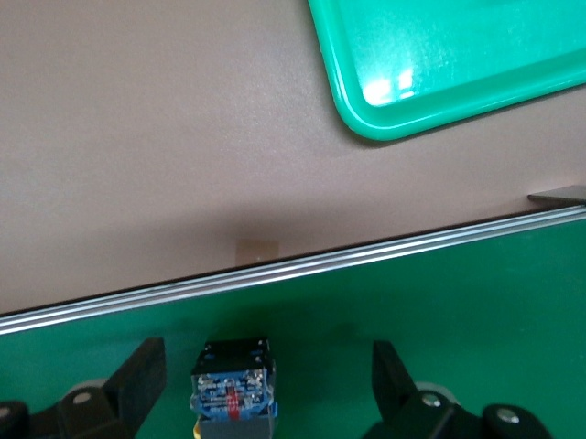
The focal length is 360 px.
Q1. How far away along the pointing direction is the green tray at [414, 68] from the gripper fingertips in centimeters?
A1. 8

Q2. To point the jaws dead-on at the green tray at [414, 68], how much should they move horizontally and vertically in the gripper's own frame in centimeters?
A2. right 9; up 15

